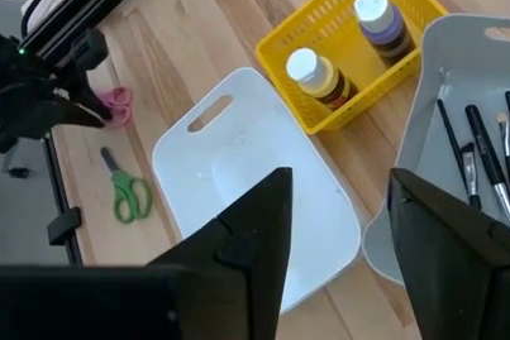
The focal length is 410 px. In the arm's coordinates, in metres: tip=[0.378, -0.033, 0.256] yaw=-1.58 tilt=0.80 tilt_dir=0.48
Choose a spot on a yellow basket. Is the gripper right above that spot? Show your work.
Yellow basket: pixel (320, 28)
Going straight down, the gripper lands at: (458, 231)
Offset right in the picture ≈ -0.107 m
Offset up in the picture ≈ 0.199 m
Picture right, in the arm's axes = (cos(yaw), sin(yaw)) = (cos(-1.58), sin(-1.58)) = (-0.009, -1.000)
Picture up, in the arm's axes = (-sin(yaw), cos(yaw)) = (1.000, -0.009)
Move = offset right × picture right + offset up × picture up = -0.107 × (-0.009, -1.000) + 0.199 × (1.000, -0.009) = (0.200, 0.105) m
New position = tip + move = (0.378, -0.033) + (0.200, 0.105) = (0.578, 0.072) m
Distance to move = √(0.200² + 0.105²) = 0.226 m
Lined up (within 0.02 m)? 0.226 ≥ 0.02, so no
